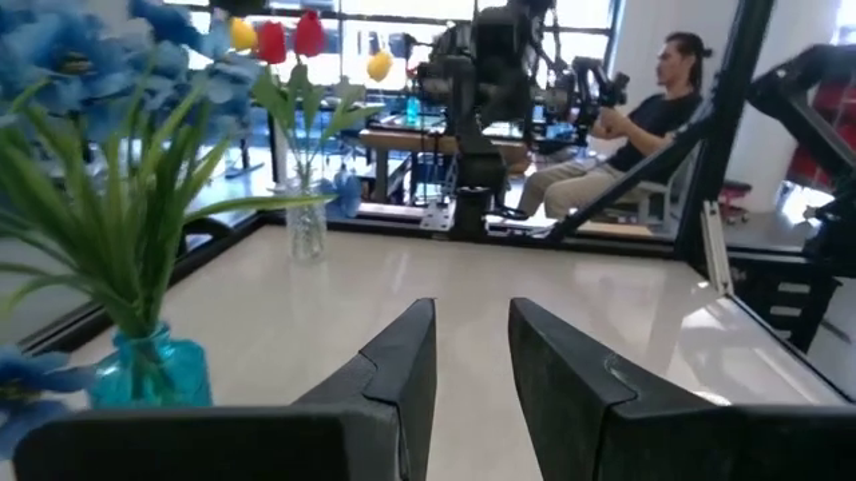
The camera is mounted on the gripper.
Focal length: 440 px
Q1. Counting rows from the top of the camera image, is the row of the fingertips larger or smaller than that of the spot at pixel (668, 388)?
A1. Smaller.

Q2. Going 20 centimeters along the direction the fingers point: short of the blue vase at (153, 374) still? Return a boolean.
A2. False

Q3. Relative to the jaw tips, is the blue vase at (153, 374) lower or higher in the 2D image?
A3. Lower.

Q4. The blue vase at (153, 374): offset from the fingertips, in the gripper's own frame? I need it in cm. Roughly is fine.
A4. 17 centimeters to the left, then 10 centimeters down, then 11 centimeters forward.

